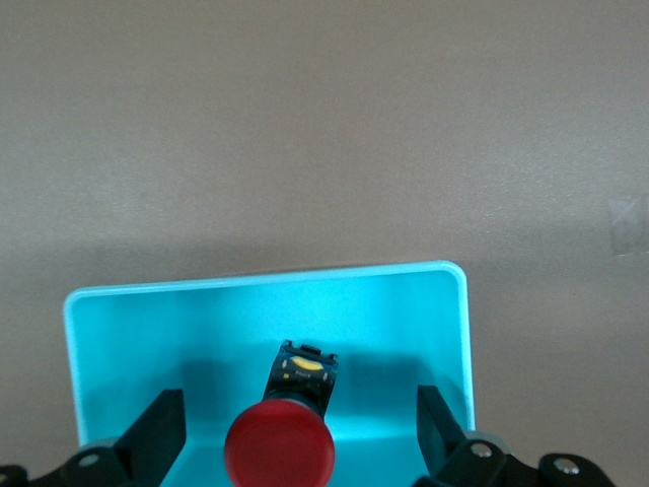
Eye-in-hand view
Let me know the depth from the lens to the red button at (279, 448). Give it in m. Roughly 0.132 m.
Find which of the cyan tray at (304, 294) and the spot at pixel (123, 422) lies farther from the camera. The cyan tray at (304, 294).
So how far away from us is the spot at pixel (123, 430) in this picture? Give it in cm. Roughly 16.3 cm.
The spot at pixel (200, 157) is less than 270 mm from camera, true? Yes.
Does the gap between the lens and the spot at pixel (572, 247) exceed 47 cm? No.
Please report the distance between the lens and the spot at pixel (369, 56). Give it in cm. Roughly 20.0 cm.
